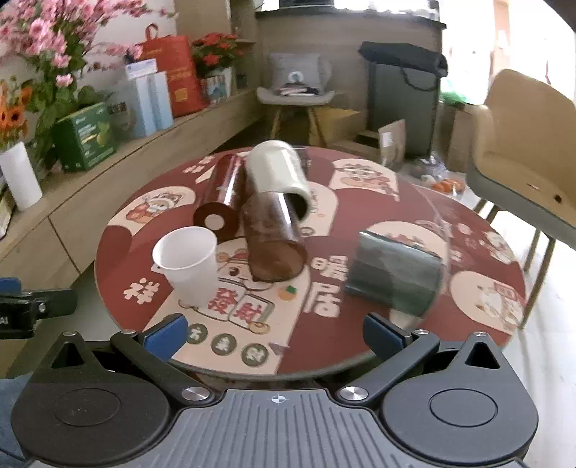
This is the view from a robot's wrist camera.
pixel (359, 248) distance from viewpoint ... 24.9 centimetres
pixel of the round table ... (317, 360)
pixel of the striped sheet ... No striped sheet in view
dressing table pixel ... Not found
